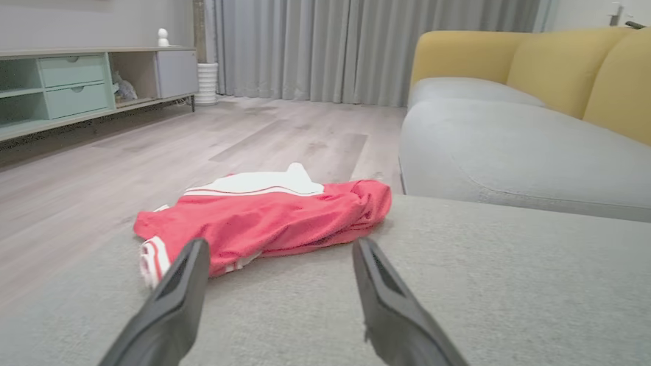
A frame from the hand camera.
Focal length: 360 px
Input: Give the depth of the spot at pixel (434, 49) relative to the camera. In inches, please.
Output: roughly 109.9 inches
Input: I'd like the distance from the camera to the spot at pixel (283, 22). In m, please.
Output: roughly 3.622 meters
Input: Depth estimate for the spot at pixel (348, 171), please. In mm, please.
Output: roughly 1727 millimeters
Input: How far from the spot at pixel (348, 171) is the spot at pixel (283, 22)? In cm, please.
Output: roughly 247.0 centimeters
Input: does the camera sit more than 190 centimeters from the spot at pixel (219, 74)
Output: yes
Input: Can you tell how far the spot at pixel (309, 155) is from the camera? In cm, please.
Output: roughly 195.0 centimeters
